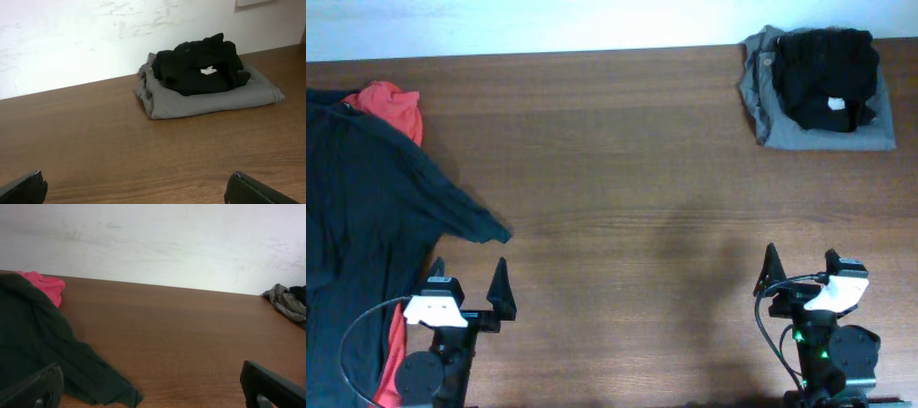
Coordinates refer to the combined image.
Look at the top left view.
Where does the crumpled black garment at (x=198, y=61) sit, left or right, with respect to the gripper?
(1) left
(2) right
2

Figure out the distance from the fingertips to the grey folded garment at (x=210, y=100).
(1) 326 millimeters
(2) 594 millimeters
1

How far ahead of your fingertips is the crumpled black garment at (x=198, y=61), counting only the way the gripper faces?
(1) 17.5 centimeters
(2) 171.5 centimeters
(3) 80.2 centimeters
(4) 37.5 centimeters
4

